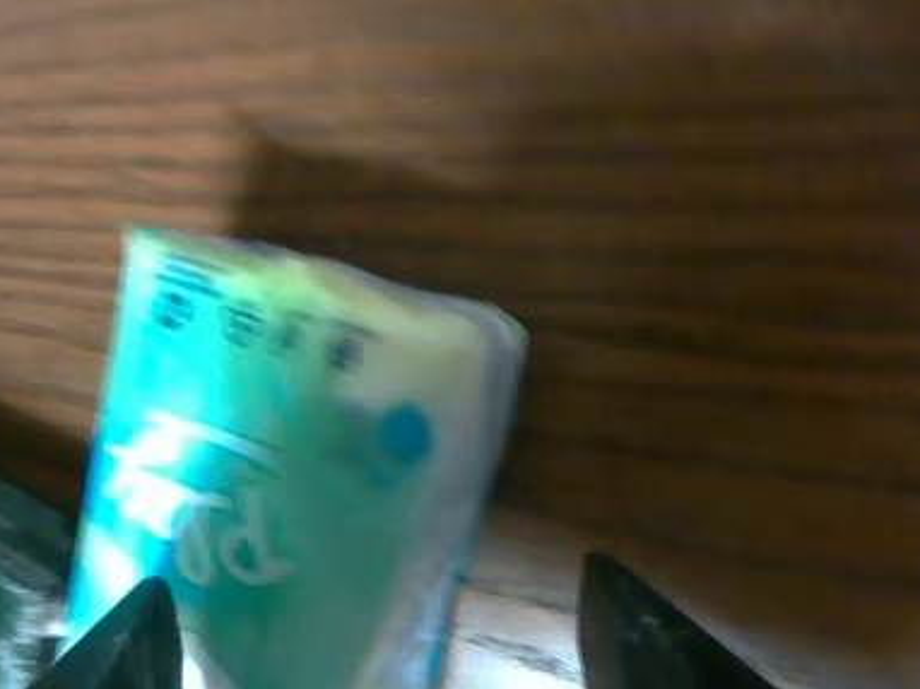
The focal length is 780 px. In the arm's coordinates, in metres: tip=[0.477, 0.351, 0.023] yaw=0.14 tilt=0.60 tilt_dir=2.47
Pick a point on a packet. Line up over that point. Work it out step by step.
Packet: at (311, 381)
Going straight down, the gripper lands at: (355, 637)
Error right in the image ≈ -0.003 m
Error up in the image ≈ 0.032 m
Image right, in the arm's axes = (cos(yaw), sin(yaw)) = (cos(0.14), sin(0.14)) = (0.990, 0.140)
Image up, in the arm's axes = (-sin(yaw), cos(yaw)) = (-0.140, 0.990)
Move = error right × image right + error up × image up = -0.003 × (0.990, 0.140) + 0.032 × (-0.140, 0.990) = (-0.007, 0.031) m
Target = tip + move = (0.477, 0.351) + (-0.007, 0.031) = (0.470, 0.382) m
Distance to move = √((-0.007)² + 0.031²) = 0.032 m
Lined up already (within 0.02 m)? 0.032 ≥ 0.02, so no
